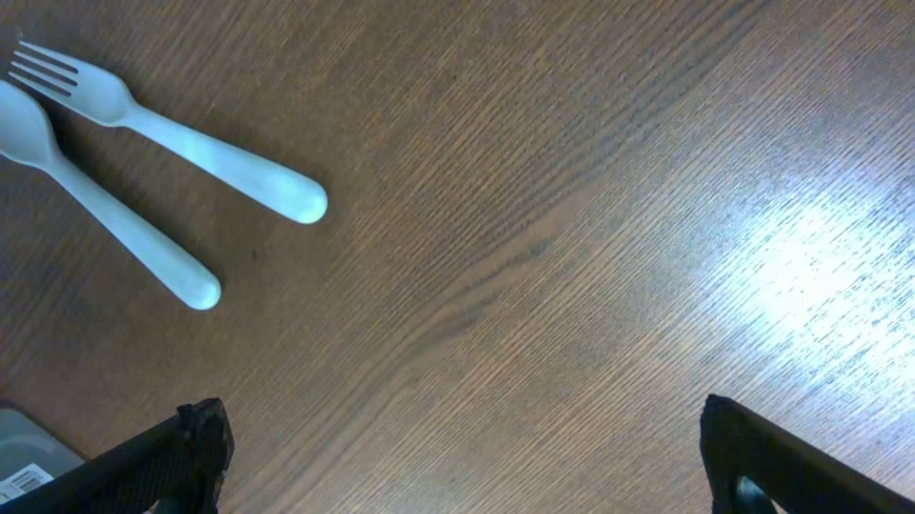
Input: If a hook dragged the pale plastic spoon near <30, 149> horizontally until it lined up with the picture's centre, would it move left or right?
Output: Right
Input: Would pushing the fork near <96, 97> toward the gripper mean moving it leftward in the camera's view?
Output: No
